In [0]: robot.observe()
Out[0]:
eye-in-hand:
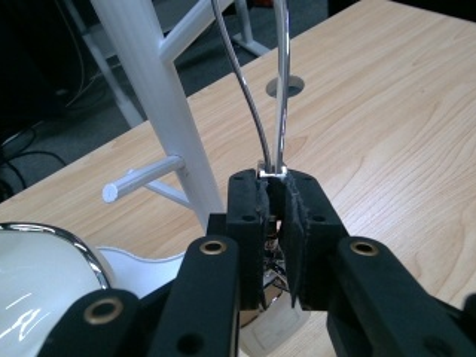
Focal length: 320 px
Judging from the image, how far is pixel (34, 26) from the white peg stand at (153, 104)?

168.9 cm.

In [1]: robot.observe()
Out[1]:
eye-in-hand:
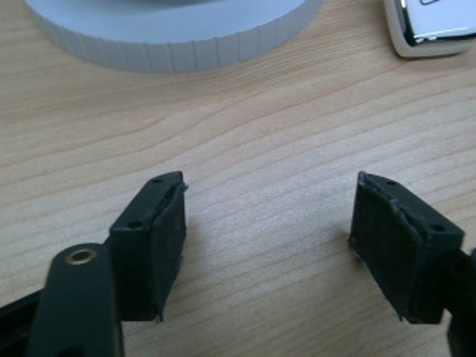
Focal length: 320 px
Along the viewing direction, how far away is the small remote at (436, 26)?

13.9 cm.

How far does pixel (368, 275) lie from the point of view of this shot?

10.2 cm.

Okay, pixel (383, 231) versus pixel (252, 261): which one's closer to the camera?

Pixel (383, 231).

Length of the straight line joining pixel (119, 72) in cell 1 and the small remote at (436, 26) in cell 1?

14.2 cm.

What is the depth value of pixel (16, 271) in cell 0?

22.3 cm.

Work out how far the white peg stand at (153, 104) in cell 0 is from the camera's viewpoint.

14.0 cm.

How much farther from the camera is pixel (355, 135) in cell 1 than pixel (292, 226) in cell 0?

3.7 cm.

